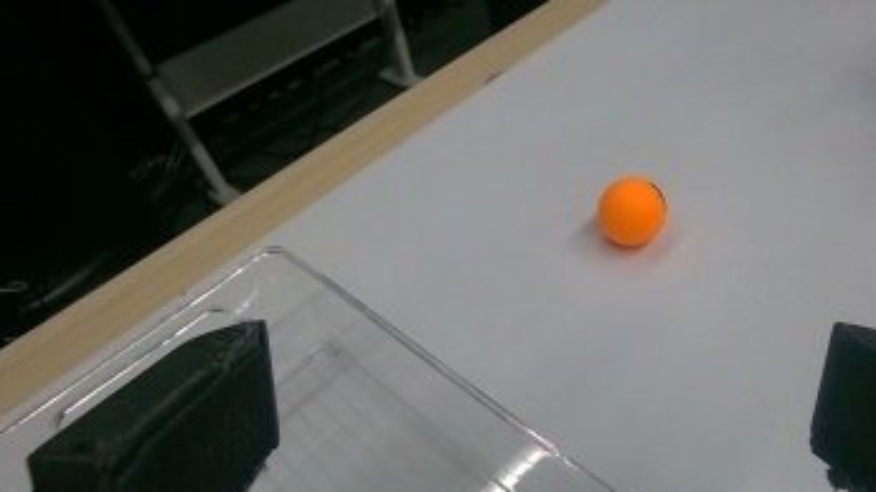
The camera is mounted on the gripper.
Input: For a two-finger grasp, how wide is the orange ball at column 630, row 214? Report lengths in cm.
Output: roughly 3.9 centimetres
